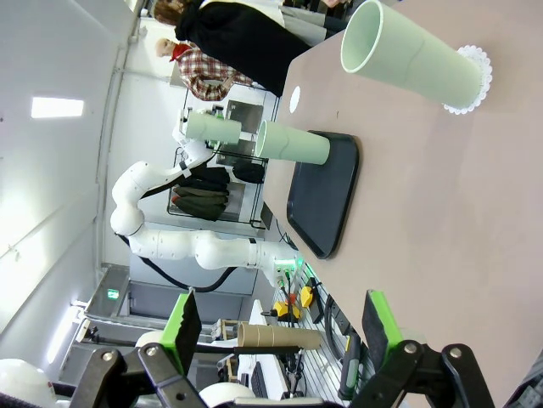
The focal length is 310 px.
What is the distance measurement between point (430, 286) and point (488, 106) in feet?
0.752

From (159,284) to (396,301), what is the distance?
4637mm

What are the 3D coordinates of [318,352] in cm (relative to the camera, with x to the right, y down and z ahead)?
(14.1, 42.9, 89.3)

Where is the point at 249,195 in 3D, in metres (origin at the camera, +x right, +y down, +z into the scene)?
(-0.391, -0.307, 4.915)

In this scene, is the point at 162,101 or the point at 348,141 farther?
the point at 162,101

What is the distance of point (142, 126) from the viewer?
4068 millimetres

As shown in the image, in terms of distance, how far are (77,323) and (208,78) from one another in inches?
131.27

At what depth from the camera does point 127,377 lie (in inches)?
3.54

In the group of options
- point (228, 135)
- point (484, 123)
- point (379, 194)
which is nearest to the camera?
point (484, 123)

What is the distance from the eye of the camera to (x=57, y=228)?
2.838 metres

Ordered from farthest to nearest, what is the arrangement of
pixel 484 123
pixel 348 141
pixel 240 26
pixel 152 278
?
1. pixel 152 278
2. pixel 240 26
3. pixel 348 141
4. pixel 484 123

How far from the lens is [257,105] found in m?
4.375

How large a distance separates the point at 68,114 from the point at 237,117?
2.423 m

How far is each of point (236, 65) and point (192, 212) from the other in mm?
2898

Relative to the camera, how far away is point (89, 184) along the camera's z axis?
360.3 centimetres

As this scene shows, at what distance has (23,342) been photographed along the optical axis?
6.710 ft

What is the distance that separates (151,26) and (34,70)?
2284 mm

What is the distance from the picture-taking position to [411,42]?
0.242 metres

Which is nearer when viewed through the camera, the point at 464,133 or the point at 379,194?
the point at 464,133

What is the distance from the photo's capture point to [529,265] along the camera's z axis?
215 mm

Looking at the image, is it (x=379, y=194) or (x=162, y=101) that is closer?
(x=379, y=194)

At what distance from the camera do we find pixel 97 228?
4213 millimetres

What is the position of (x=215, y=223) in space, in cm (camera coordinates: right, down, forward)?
(-89.2, 12.2, 465.3)
